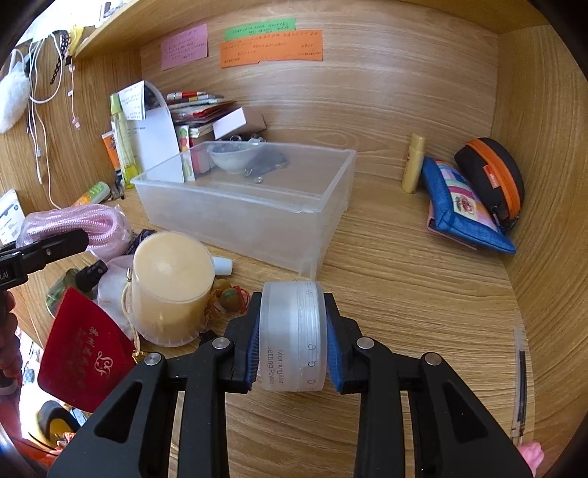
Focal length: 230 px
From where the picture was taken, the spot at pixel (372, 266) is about 22 centimeters away.
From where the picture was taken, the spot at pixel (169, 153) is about 37 centimeters away.
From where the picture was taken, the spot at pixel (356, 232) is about 27 centimeters away.
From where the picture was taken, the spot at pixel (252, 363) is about 7 centimeters away.
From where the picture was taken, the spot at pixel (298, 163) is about 31 centimeters away.
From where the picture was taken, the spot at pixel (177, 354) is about 15 centimeters away.
